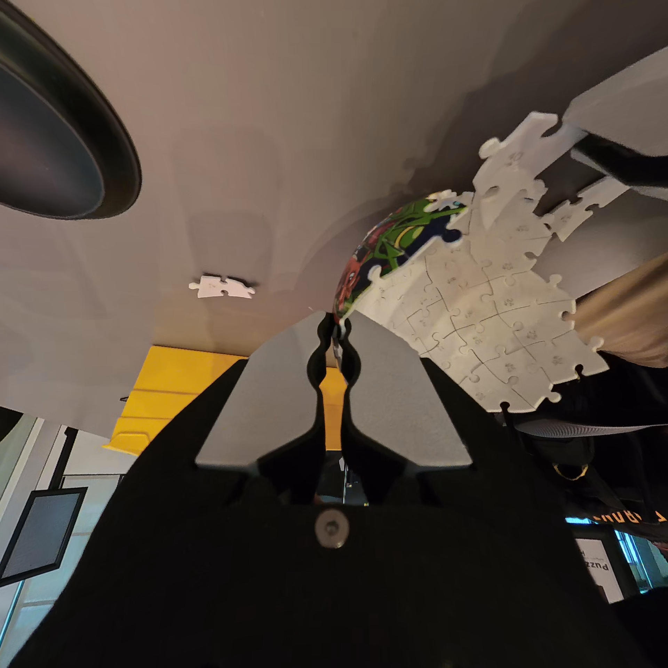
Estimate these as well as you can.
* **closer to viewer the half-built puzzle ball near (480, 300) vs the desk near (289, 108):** The desk
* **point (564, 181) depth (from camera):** 135 mm
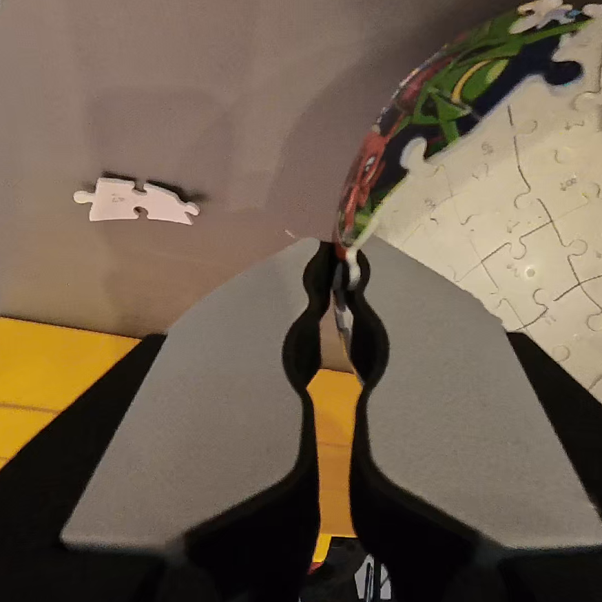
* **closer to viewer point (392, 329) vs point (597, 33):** Point (392, 329)
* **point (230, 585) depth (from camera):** 73 mm
